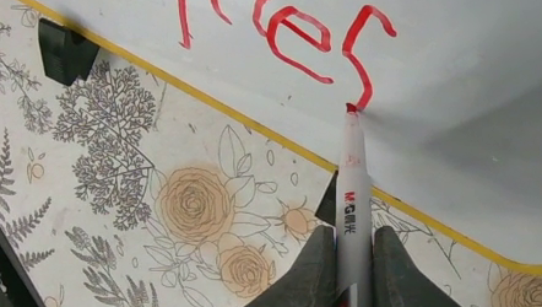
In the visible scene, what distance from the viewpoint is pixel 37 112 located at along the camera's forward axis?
30.1 cm

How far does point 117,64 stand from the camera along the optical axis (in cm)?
28.3

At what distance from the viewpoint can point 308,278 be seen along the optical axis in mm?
101

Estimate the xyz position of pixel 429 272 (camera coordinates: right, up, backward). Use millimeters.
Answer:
(75, -56, -240)

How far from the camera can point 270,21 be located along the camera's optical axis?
7.07 inches

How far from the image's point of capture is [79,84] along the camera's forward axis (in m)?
0.291

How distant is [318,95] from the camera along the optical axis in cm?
19.4

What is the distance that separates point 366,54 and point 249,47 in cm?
4.9

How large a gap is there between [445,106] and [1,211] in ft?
0.838

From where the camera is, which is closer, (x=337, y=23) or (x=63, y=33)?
(x=337, y=23)

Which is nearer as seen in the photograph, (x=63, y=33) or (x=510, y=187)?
(x=510, y=187)

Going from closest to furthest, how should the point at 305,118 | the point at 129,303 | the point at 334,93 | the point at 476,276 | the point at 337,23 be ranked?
1. the point at 337,23
2. the point at 334,93
3. the point at 305,118
4. the point at 476,276
5. the point at 129,303

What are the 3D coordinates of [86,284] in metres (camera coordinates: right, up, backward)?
(-0.097, -0.070, -0.300)

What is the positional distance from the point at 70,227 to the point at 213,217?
0.082 m

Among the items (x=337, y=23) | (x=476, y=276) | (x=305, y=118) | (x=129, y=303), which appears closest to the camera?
(x=337, y=23)

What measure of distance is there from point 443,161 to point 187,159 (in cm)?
13.9

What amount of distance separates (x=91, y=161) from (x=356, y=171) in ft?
0.616

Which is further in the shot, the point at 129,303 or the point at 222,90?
the point at 129,303

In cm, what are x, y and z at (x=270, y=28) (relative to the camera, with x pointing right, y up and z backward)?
(0.1, 4.2, -18.2)

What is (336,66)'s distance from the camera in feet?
0.580

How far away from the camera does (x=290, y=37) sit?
180mm

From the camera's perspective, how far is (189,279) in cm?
28.0

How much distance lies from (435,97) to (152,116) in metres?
0.162
